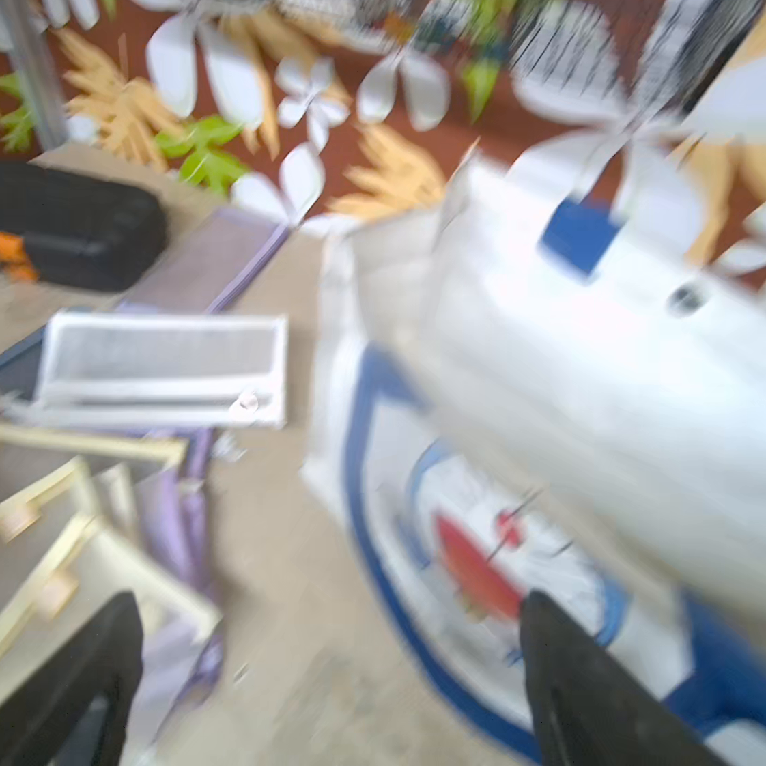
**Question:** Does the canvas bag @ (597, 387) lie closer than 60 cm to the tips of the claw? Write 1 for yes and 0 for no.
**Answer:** 1

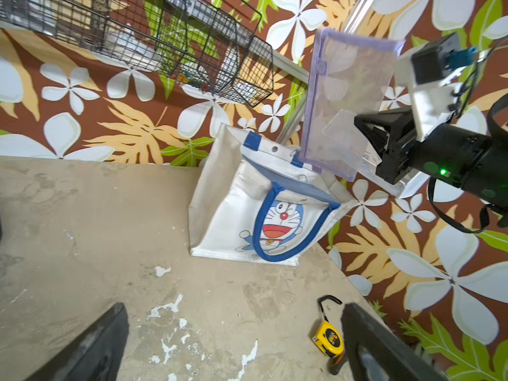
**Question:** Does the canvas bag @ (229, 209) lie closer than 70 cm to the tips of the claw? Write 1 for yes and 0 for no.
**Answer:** 1

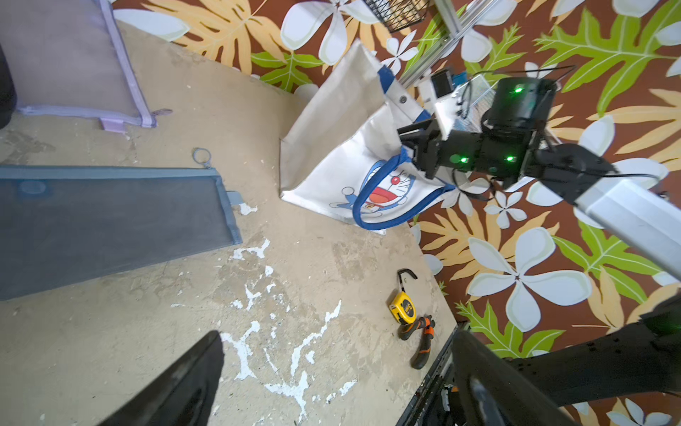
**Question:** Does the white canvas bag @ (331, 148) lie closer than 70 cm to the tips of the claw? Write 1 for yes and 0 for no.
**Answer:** 1

